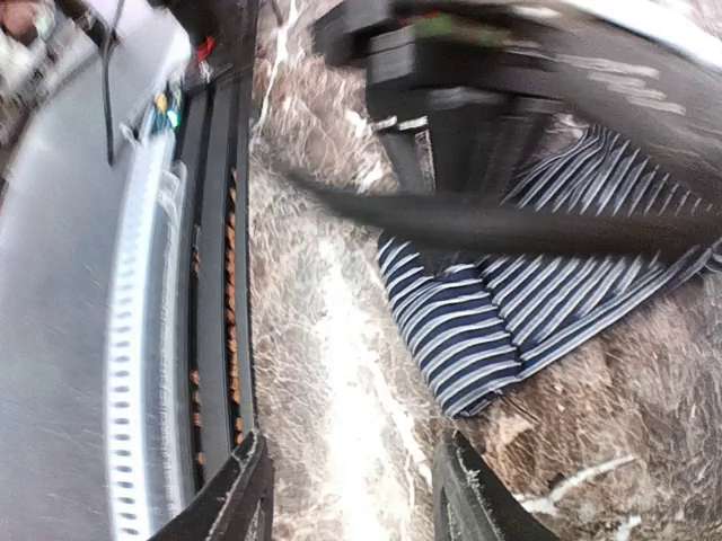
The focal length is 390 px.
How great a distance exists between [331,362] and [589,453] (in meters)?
0.132

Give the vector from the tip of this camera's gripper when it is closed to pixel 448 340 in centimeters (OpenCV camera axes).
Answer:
(4.0, -2.3, 6.3)

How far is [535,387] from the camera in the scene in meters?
0.155

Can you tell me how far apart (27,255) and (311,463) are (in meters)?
0.418

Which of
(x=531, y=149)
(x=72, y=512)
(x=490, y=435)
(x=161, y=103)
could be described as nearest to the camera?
(x=531, y=149)

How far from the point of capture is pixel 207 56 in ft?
1.100

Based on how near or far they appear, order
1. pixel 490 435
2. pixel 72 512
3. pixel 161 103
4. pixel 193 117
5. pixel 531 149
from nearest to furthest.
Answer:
pixel 531 149
pixel 490 435
pixel 72 512
pixel 193 117
pixel 161 103

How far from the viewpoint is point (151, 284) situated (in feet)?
0.810

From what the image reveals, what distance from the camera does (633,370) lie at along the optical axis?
0.140 metres

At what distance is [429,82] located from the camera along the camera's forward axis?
92mm

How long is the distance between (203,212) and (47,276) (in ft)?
0.701

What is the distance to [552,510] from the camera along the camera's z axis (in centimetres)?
13.1

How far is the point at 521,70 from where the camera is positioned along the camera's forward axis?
0.322 ft

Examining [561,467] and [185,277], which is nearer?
[561,467]

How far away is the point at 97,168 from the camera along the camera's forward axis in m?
0.343

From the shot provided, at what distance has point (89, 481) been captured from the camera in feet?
0.677

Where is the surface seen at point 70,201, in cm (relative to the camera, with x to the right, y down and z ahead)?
(-30.7, -7.6, 34.3)

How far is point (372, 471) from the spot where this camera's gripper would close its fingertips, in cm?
8.2

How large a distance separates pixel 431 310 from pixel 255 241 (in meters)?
0.122

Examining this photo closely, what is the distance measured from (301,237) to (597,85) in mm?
181

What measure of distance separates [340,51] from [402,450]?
165mm

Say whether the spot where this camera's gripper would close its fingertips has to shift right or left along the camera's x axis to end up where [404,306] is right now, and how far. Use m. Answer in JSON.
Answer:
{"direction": "right", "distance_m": 0.024}

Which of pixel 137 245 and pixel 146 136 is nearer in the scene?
pixel 137 245

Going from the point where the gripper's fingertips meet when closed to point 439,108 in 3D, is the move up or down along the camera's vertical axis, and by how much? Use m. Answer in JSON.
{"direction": "up", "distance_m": 0.099}

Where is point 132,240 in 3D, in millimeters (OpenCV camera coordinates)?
(-173, -24, 272)

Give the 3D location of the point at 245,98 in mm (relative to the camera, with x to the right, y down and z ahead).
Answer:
(-89, -145, 297)

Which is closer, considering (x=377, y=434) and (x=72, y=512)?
(x=377, y=434)
